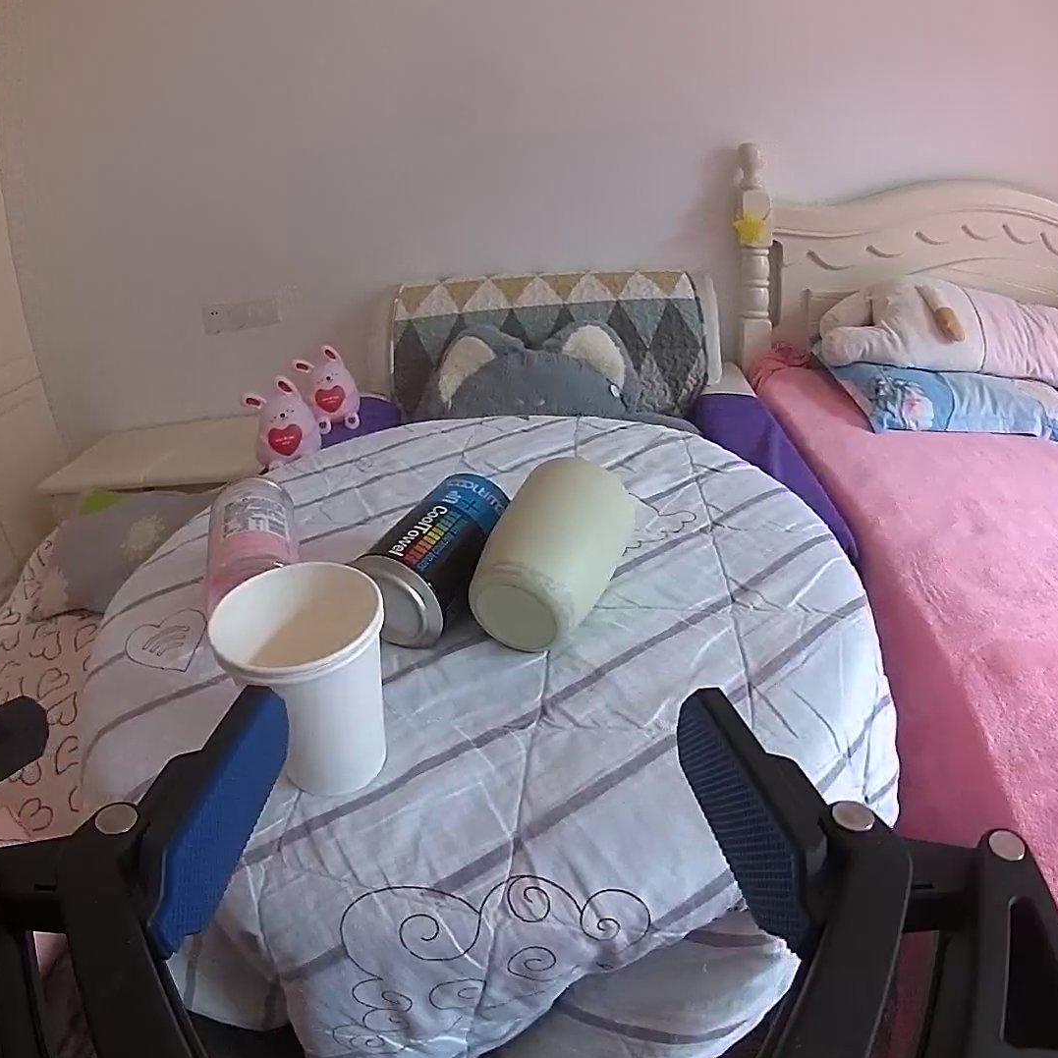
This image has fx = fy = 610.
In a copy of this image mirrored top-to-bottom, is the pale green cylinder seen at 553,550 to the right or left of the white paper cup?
right
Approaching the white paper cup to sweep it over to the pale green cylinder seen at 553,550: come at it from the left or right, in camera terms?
left
